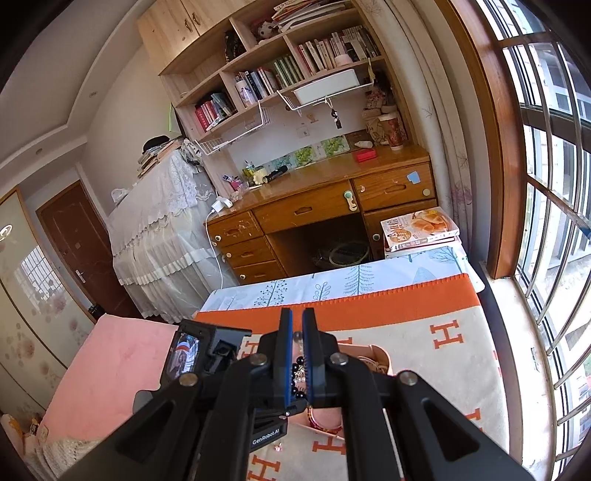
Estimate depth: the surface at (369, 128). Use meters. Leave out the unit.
1.047

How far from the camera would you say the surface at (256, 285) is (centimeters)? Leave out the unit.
59.8

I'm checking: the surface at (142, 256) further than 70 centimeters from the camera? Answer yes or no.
Yes

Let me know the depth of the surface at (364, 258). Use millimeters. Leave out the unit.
1189

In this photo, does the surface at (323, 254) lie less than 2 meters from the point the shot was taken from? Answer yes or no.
Yes

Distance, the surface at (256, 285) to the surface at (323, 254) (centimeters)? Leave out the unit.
83.9

